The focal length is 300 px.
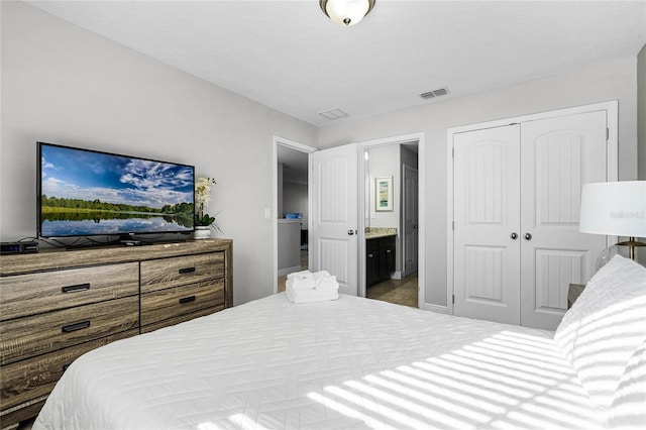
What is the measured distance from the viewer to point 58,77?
2.07 m

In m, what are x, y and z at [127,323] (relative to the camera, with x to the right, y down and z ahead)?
(-1.30, 0.72, 2.00)

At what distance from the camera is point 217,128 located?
10.3ft

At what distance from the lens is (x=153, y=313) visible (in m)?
2.14

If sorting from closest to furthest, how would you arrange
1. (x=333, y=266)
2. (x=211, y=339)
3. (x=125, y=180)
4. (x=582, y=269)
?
1. (x=211, y=339)
2. (x=125, y=180)
3. (x=582, y=269)
4. (x=333, y=266)

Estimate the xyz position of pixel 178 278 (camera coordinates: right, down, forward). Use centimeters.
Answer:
(-111, 48, 230)

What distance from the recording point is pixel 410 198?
6223mm

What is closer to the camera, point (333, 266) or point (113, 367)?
point (113, 367)

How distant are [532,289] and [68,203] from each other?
4029 millimetres

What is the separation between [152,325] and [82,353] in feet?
1.35

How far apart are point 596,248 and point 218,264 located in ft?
11.3

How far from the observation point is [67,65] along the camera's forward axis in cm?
212

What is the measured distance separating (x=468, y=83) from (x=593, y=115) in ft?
3.73

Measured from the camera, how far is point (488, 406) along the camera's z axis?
0.86m

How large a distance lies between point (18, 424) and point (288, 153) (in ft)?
18.7

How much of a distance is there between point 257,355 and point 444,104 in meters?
3.47

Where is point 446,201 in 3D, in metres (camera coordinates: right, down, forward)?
(1.46, -0.16, 3.54)

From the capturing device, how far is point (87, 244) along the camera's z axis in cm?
212

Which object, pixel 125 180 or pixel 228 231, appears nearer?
pixel 125 180

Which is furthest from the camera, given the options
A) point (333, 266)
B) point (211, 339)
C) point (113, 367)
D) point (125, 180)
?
point (333, 266)

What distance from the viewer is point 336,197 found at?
4219mm

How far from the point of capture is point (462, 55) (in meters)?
2.57

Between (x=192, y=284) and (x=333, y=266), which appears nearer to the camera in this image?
(x=192, y=284)
